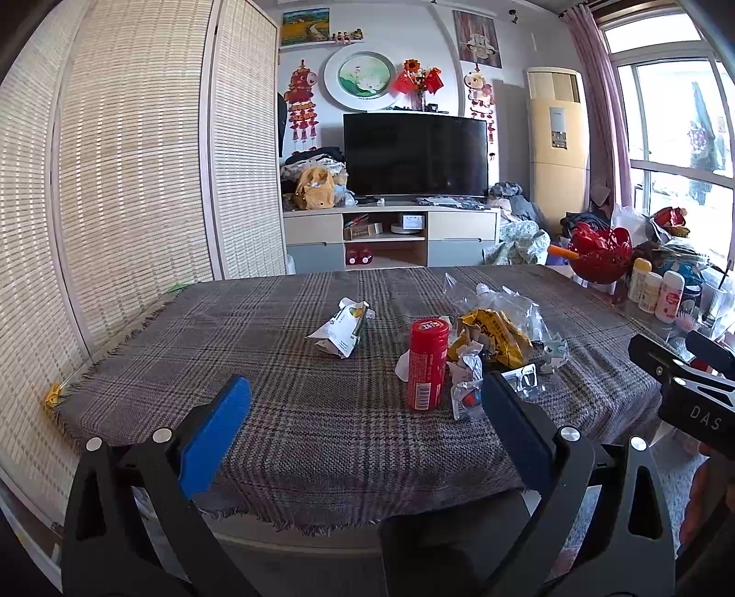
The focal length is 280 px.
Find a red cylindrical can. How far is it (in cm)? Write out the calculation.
Pixel: (427, 364)
Opposite edges: (407, 362), (446, 366)
Size in pixels = sqrt((446 - 407)^2 + (366 - 362)^2) = 39 px
Actual size: about 3.5 cm
Distance = focal length * actual size / size in pixels = 280 * 3.5 / 39 = 25.1 cm
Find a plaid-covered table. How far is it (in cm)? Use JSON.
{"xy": [294, 413], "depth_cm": 25.7}
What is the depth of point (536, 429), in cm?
6.3
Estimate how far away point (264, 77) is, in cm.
83.6
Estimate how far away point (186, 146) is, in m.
0.579
